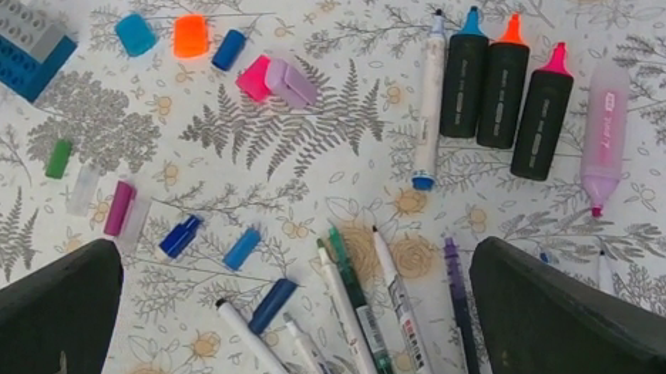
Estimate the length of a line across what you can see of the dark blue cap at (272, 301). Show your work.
Physical size: about 4.2 cm
Edge pixels: (252, 330), (289, 280)
Size in the image = sqrt((289 - 252)^2 + (330 - 280)^2) = 62 px
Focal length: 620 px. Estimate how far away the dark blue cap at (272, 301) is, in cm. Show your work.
Distance from the camera = focal length * physical size / size in the image = 620 * 4.2 / 62 = 42.0 cm
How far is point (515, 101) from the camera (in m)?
0.415
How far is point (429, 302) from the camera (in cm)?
39.9
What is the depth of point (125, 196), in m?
0.465
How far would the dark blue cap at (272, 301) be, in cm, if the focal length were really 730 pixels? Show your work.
Distance from the camera = focal length * physical size / size in the image = 730 * 4.2 / 62 = 49.5 cm
